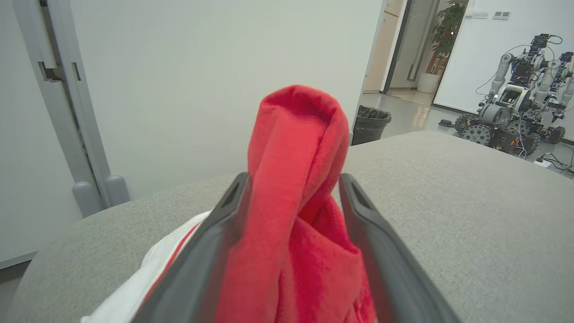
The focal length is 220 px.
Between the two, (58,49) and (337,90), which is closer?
(58,49)

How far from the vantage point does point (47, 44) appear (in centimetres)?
38.0

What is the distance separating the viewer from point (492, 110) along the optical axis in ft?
5.586

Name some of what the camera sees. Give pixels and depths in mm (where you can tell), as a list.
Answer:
- black bin (370, 121): 1081 mm
- bunched red garment (296, 143)
- seat (448, 189): 392 mm

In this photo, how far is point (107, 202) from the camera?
540mm

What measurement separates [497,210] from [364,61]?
74.2cm

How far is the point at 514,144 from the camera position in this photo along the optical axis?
173.2cm

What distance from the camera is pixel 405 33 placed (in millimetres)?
3530

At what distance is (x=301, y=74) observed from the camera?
2.435 feet

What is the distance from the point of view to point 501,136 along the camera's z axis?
1.759 metres

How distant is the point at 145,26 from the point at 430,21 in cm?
501.5

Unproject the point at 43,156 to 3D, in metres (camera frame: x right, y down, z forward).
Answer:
(-0.509, -0.012, 0.438)

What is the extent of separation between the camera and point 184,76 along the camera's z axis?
0.539 m

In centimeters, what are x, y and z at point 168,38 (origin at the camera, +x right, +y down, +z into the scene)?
(-26.5, -27.9, 48.7)

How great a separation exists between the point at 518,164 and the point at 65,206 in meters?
1.149

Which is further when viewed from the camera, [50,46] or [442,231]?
[50,46]

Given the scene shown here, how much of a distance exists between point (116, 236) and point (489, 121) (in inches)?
92.35

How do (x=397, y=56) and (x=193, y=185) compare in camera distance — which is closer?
(x=193, y=185)
